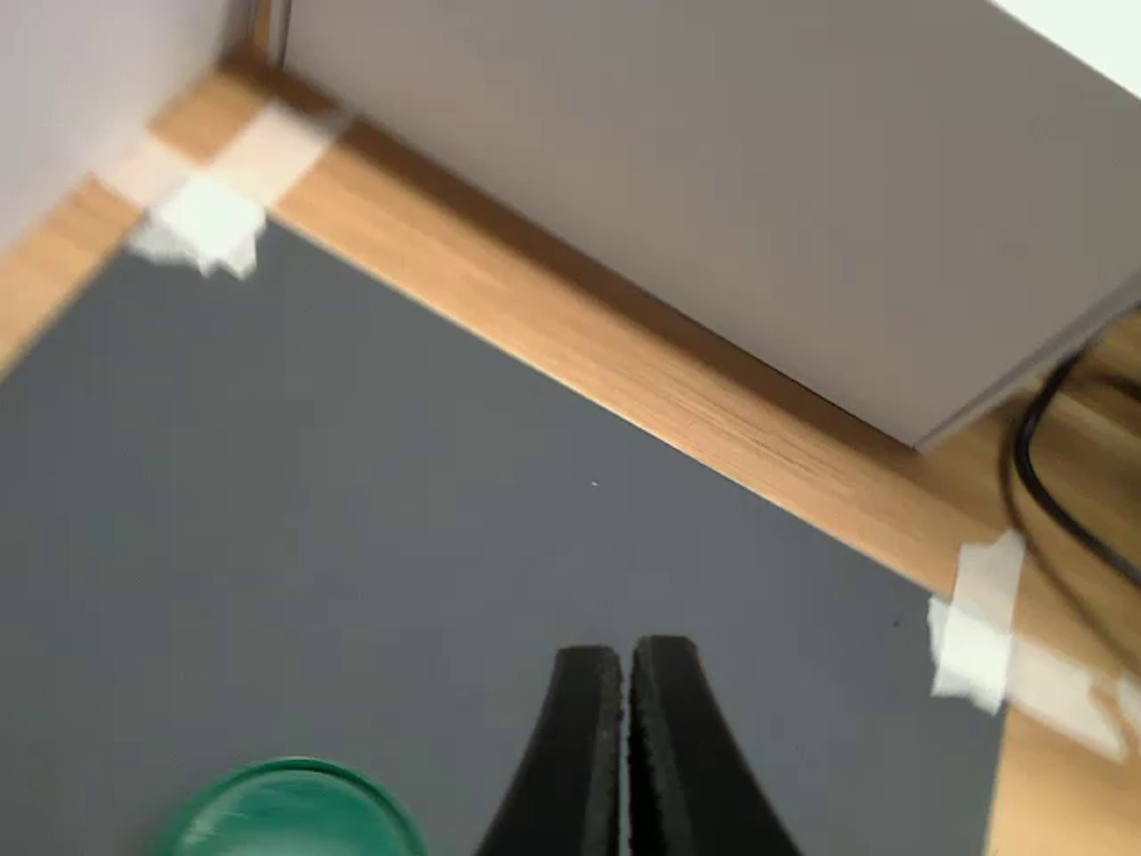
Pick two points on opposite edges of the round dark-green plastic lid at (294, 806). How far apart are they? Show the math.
Actual span: about 6.6 cm
Opposite edges: (186, 806), (402, 806)
Span in the image = 402 - 186 = 216 px
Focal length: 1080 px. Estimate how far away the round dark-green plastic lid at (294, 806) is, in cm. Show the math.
Depth = focal length * actual span / span in the image = 1080 * 6.6 / 216 = 33.0 cm
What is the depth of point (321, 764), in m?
0.35
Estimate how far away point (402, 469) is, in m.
0.42
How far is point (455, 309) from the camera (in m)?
0.46
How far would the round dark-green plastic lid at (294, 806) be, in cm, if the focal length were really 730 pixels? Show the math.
Depth = focal length * actual span / span in the image = 730 * 6.6 / 216 = 22.3 cm
